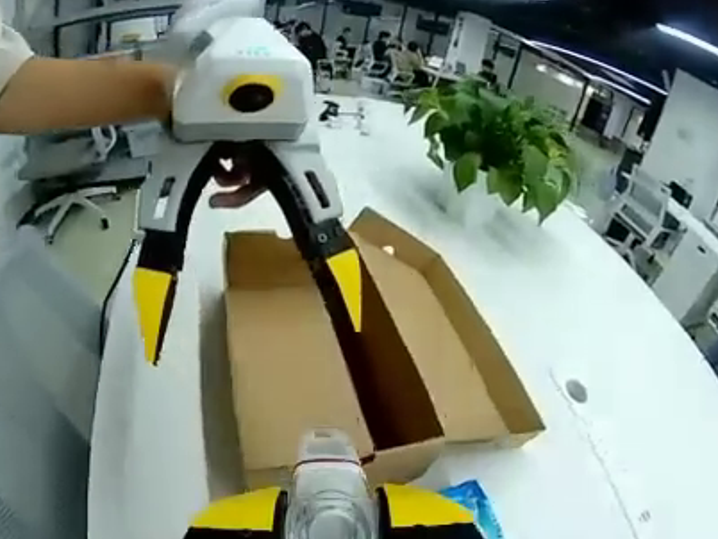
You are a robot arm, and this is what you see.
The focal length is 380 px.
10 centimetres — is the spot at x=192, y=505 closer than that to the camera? No.
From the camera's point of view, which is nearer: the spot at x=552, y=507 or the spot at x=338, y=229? The spot at x=338, y=229.
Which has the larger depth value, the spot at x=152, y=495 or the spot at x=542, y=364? The spot at x=542, y=364.
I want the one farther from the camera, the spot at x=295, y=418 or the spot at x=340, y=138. The spot at x=340, y=138.
